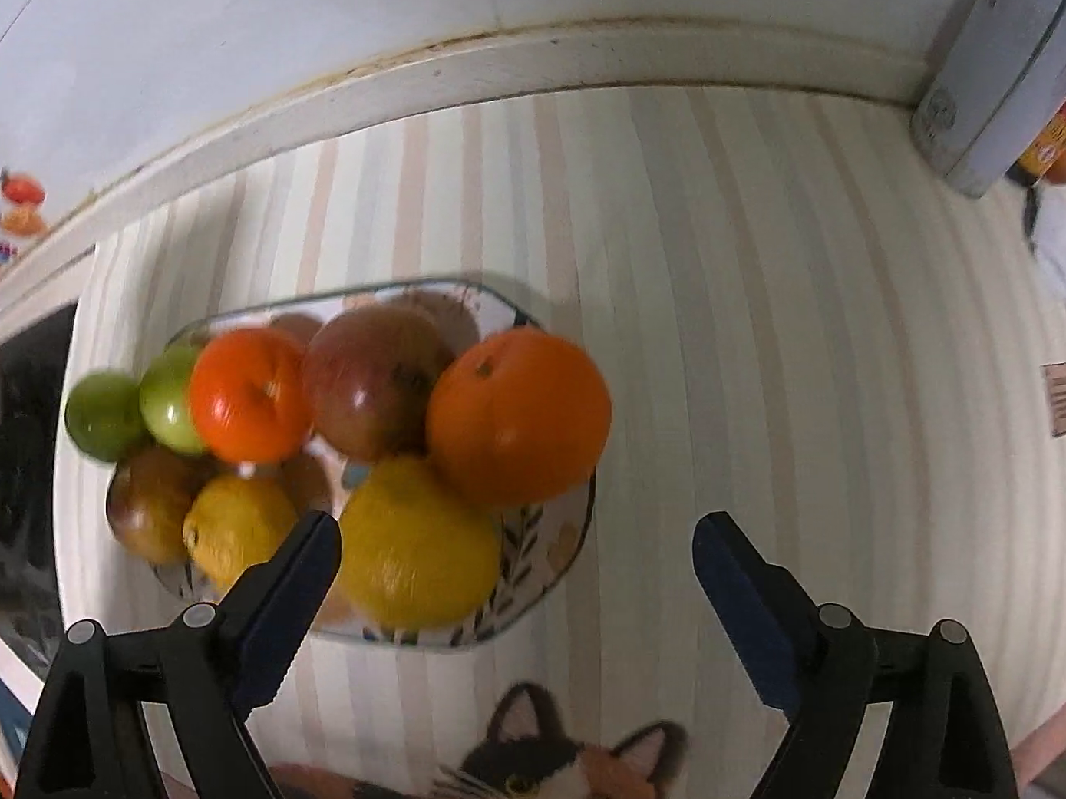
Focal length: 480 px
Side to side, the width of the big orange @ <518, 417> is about 2.4 inches.
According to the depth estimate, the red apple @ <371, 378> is 6.2 inches from the camera.
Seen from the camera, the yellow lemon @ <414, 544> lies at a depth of 5.6 inches.
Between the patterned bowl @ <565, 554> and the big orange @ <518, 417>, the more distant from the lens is the patterned bowl.
